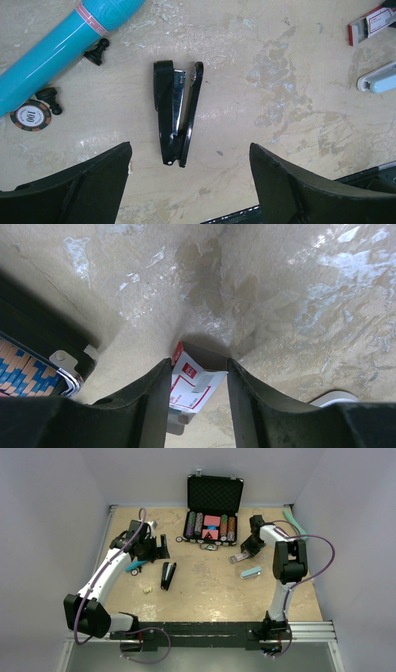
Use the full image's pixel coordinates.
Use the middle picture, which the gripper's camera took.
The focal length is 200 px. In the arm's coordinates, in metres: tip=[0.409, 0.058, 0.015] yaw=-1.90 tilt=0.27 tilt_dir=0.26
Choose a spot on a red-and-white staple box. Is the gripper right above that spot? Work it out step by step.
Red-and-white staple box: at (193, 385)
Where the gripper would land: (198, 374)
Gap right in the picture: about -0.003 m
Gap up in the picture: about -0.007 m
Picture right, in the arm's axes = (cos(yaw), sin(yaw)) = (cos(-1.90), sin(-1.90)) = (-0.323, -0.946)
Picture up, in the arm's axes = (-sin(yaw), cos(yaw)) = (0.946, -0.323)
Move = gap right * picture right + gap up * picture up = -0.003 * (-0.323, -0.946) + (-0.007) * (0.946, -0.323) = (-0.006, 0.005) m
Goal = tip + move = (0.409, 0.058) + (-0.006, 0.005) = (0.403, 0.063) m
Distance to move = sqrt((-0.006)^2 + 0.005^2) = 0.008 m
Lined up (within 0.02 m)? 0.008 < 0.02, so yes
